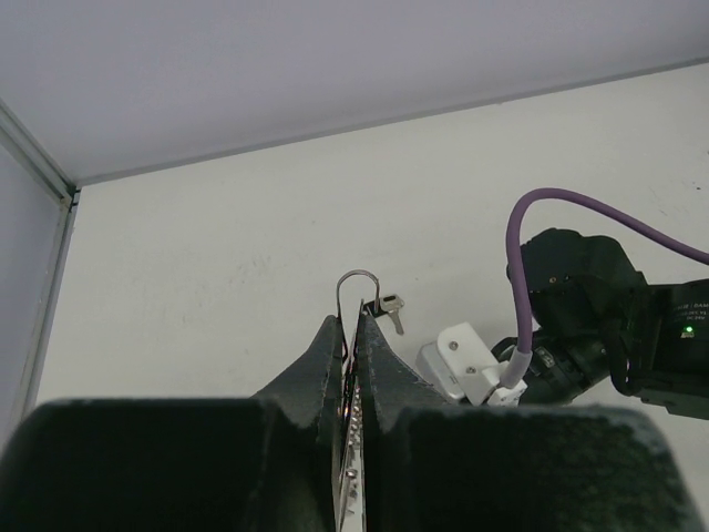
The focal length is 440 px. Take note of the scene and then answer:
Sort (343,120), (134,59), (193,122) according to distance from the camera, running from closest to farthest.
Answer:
(134,59) → (193,122) → (343,120)

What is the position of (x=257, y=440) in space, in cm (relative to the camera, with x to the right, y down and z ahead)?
(-0.7, 1.3, 3.3)

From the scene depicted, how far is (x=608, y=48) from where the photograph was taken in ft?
2.353

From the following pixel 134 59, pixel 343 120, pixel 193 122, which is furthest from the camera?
pixel 343 120

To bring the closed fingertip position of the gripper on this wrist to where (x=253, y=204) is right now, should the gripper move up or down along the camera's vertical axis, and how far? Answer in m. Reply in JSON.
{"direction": "up", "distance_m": 0.115}

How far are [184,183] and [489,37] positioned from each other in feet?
1.709

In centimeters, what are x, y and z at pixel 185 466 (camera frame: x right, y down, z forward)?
(-1.2, 1.4, 3.1)

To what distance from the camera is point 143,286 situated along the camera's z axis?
56.7cm

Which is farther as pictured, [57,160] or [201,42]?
[57,160]

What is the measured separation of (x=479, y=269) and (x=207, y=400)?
534 mm

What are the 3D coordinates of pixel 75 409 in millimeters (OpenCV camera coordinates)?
(-22, 11, 34)

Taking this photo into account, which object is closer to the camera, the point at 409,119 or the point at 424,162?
the point at 424,162

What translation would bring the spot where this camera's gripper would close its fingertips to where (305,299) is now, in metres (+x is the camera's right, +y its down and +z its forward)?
(-0.061, 0.018, 0.388)

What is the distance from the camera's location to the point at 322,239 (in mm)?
588

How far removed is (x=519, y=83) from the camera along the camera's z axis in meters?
0.737

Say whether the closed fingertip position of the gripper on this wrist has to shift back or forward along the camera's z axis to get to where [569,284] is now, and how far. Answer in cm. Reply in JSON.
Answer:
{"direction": "forward", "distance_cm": 13.3}

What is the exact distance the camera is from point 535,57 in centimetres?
70.2

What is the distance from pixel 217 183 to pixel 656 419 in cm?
63.1

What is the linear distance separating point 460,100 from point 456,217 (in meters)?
0.262

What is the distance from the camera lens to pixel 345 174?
656 millimetres

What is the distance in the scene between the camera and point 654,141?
0.648 metres

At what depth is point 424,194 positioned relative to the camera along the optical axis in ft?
2.038

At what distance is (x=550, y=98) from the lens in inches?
28.48

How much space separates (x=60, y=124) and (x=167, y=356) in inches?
15.65

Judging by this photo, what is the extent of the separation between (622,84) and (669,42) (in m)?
0.111

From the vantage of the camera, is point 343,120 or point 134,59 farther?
point 343,120

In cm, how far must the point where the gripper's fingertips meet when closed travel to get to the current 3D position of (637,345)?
22.6
